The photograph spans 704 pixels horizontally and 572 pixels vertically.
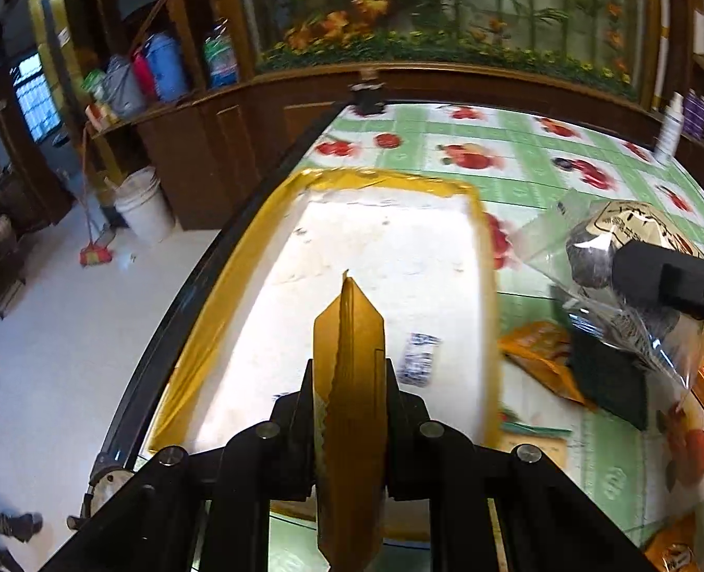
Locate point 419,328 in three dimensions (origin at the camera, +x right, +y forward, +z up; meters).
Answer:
(0.048, 0.228, -0.031)

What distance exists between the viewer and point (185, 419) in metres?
0.169

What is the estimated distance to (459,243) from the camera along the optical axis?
0.926 ft

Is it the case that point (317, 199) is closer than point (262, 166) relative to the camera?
Yes

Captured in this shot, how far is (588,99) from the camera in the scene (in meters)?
0.864

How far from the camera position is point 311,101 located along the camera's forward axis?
3.833 feet

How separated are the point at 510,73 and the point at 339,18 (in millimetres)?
681

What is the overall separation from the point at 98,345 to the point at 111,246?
0.859 m

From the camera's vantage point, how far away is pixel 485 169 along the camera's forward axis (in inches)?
14.68

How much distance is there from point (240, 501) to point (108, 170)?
216.1 cm

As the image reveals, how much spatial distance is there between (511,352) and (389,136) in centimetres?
37.3

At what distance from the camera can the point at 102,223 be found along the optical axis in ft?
5.936

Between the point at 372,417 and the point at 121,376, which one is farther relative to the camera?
the point at 121,376

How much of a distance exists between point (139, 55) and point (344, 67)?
1121 mm

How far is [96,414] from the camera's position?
93.2 centimetres

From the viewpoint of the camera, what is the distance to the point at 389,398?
96 mm

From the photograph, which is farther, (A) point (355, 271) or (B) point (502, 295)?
(A) point (355, 271)

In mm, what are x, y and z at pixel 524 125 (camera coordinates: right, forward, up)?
(320, 480, 296)

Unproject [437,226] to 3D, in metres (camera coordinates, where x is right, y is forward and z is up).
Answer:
(0.082, 0.299, 0.057)

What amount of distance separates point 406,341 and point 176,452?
176 millimetres

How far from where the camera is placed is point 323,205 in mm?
331

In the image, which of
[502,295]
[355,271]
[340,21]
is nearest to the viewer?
[502,295]

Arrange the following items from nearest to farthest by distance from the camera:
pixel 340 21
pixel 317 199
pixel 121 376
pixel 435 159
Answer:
pixel 317 199
pixel 435 159
pixel 340 21
pixel 121 376
